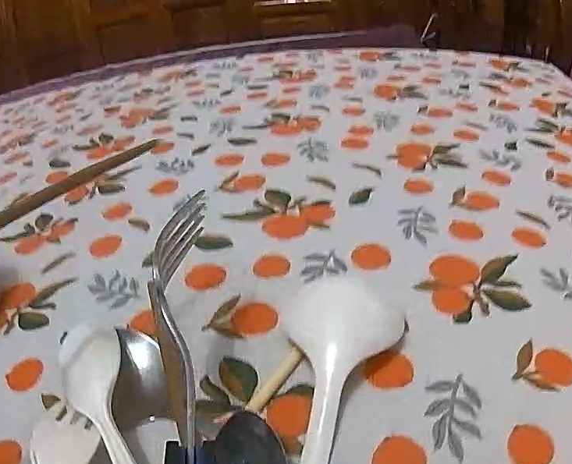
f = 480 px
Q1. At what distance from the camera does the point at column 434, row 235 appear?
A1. 26.4 centimeters

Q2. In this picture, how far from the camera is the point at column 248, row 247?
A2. 26.7 centimeters

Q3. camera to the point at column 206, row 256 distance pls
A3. 26.5 centimeters

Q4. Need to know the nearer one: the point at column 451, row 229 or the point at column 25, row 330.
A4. The point at column 25, row 330

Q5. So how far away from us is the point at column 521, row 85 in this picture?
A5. 48.2 centimeters

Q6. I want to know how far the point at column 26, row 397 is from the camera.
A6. 19.1 centimeters

